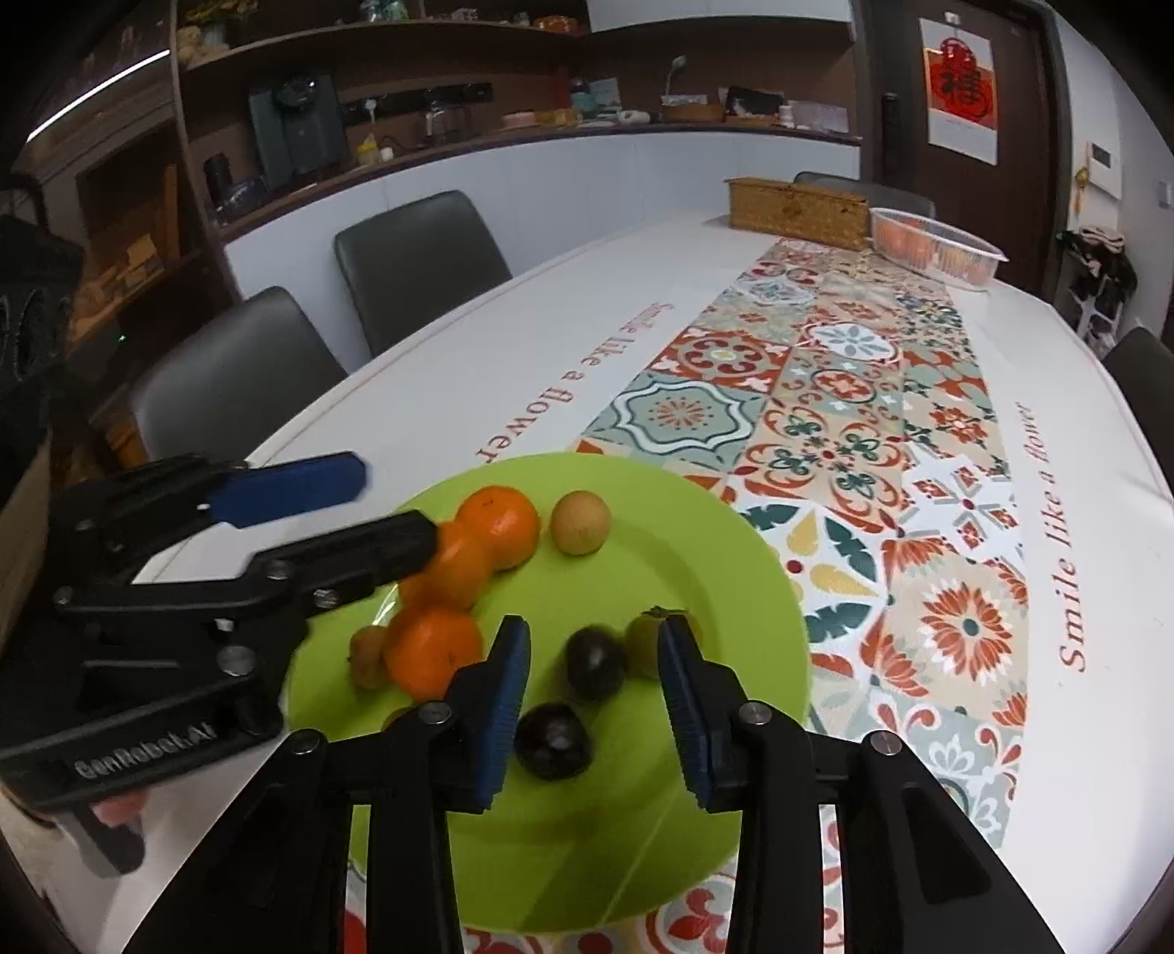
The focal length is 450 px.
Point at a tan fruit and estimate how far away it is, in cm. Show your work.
Location: (580, 518)
Edges: (580, 490), (580, 555)
Apparent span = 555 - 490 = 65 px
Physical span ≈ 2.9 cm
Distance from the camera = focal length · physical span / apparent span = 450 · 2.9 / 65 = 20.1 cm
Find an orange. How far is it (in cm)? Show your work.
Location: (503, 514)
Edges: (477, 490), (529, 557)
Apparent span = √((529 - 477)² + (557 - 490)²) = 85 px
Physical span ≈ 3.9 cm
Distance from the camera = focal length · physical span / apparent span = 450 · 3.9 / 85 = 20.6 cm
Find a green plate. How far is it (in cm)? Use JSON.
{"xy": [593, 849], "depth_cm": 11.7}
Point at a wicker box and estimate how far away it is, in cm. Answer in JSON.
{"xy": [813, 213], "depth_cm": 59.4}
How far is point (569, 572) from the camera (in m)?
0.208
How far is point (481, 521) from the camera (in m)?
0.196
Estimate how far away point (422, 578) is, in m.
0.168
